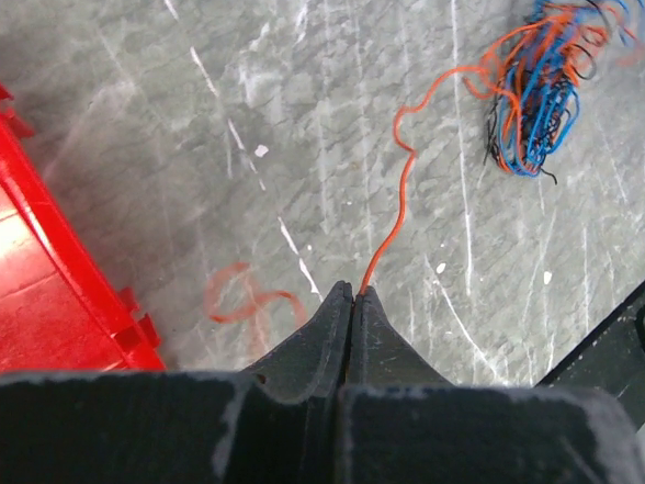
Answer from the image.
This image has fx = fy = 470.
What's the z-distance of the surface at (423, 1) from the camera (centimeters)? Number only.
29.9
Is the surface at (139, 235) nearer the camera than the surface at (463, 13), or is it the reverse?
surface at (139, 235)
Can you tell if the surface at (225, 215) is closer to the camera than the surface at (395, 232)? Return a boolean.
True
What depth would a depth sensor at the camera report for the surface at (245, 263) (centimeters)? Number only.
26.7
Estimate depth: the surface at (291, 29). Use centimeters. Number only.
26.8
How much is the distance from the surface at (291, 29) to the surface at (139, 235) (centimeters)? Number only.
13.9
